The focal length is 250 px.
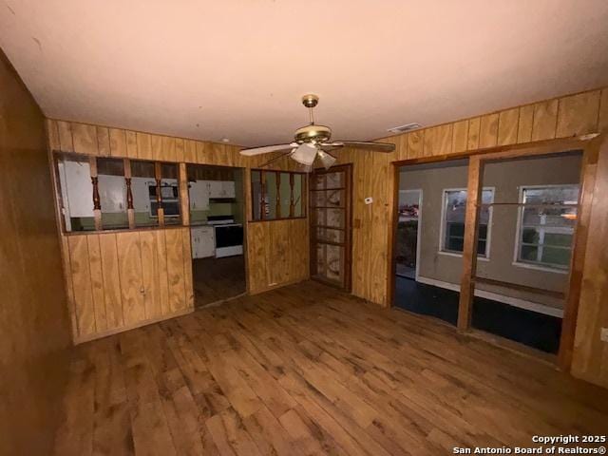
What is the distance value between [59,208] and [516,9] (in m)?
3.74

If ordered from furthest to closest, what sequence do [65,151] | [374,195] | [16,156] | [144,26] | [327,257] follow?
[327,257] > [374,195] > [65,151] > [16,156] > [144,26]

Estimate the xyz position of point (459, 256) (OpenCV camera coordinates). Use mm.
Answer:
(2849, 514, 4641)

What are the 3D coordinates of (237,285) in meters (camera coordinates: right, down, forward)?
(-1.18, 1.02, 4.47)

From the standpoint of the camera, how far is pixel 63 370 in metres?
2.08

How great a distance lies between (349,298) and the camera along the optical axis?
3.83 m

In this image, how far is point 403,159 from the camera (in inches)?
125

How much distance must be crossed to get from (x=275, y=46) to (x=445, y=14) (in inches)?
31.9

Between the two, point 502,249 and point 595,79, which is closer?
point 595,79

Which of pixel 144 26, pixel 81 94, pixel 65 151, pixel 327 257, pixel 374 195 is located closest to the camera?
pixel 144 26

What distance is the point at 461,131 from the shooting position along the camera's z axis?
104 inches

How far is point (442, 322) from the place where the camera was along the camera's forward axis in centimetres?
305

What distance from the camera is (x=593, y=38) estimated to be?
4.22 ft

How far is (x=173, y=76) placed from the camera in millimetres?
1651

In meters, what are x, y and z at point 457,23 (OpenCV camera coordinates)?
(0.72, -0.96, 1.19)

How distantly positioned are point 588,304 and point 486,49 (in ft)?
7.10

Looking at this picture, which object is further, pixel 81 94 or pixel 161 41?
pixel 81 94

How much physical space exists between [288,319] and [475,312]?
281 cm

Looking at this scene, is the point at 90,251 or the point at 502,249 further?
the point at 502,249

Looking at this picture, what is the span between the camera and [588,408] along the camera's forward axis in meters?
1.80

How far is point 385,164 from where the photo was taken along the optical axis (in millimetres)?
3367

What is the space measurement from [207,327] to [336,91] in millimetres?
2844

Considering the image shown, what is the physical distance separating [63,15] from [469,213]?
3.31m
